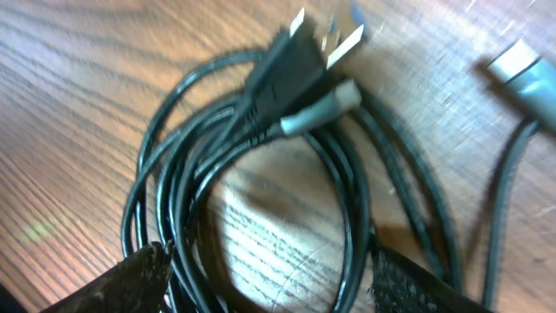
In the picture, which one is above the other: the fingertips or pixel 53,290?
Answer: the fingertips
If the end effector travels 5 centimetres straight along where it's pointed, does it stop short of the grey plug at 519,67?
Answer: no
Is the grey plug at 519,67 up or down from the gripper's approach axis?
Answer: up
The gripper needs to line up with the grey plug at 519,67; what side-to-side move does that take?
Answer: right: 7.9 centimetres
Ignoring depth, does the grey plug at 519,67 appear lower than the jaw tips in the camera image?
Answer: no
